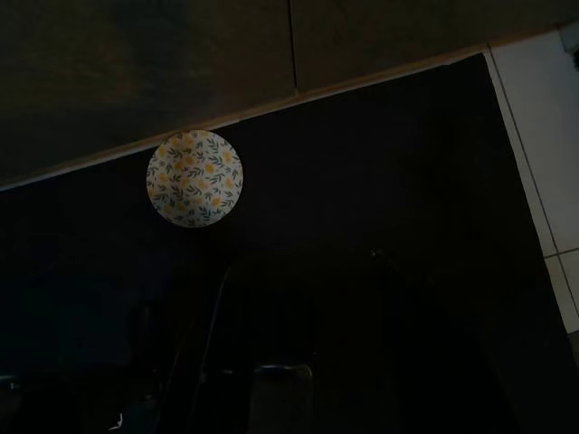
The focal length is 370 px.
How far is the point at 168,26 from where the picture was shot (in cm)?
38.3

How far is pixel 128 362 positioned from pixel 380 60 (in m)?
0.707

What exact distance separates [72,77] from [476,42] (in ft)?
2.031

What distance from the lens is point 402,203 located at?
0.675 meters

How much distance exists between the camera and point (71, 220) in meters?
0.723

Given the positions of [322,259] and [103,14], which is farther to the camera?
[322,259]

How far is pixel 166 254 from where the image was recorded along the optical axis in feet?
2.302

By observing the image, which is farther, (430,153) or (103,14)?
(430,153)

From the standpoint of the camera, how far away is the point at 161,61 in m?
0.438

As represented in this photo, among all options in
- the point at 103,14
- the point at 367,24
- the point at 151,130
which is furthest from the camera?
the point at 151,130

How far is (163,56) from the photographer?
1.409ft

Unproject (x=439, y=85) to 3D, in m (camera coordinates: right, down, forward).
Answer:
(0.289, -0.237, 0.691)

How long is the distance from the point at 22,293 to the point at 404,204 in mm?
764

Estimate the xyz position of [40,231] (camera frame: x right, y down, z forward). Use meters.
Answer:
(-0.492, 0.042, 0.727)

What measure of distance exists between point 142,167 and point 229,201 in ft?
0.615

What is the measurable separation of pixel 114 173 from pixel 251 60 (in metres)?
0.397

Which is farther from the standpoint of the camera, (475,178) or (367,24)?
(475,178)

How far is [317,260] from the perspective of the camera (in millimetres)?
677

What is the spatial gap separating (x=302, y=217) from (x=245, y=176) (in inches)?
5.27

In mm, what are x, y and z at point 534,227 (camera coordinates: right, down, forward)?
(449, 32, 657)

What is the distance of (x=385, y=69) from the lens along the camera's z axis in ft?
2.074

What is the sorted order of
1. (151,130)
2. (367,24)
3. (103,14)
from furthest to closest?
(151,130) → (367,24) → (103,14)

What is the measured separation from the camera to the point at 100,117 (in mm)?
532
